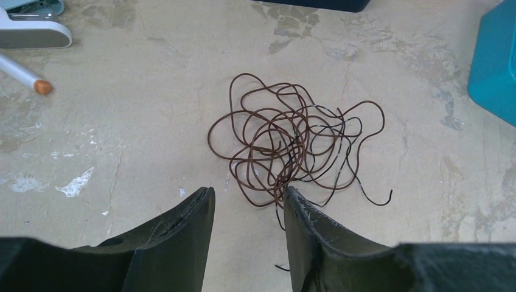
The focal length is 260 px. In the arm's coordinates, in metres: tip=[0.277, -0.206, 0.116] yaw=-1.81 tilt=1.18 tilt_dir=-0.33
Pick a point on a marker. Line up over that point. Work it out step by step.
Marker: at (20, 73)
Spot straight below the gripper: (228, 211)
Offset right in the picture ≈ -0.187 m
Offset up in the picture ≈ 0.109 m
Picture right, in the arm's axes = (cos(yaw), sin(yaw)) = (cos(-1.81), sin(-1.81)) = (-0.237, -0.972)
Picture up, in the arm's axes = (-sin(yaw), cos(yaw)) = (0.972, -0.237)
Move = offset right * picture right + offset up * picture up = -0.187 * (-0.237, -0.972) + 0.109 * (0.972, -0.237) = (0.150, 0.156) m
Target = tip + move = (0.277, -0.206) + (0.150, 0.156) = (0.427, -0.050) m
Distance to move = sqrt(0.150^2 + 0.156^2) = 0.216 m
Lined up already (within 0.02 m)? 0.216 >= 0.02, so no
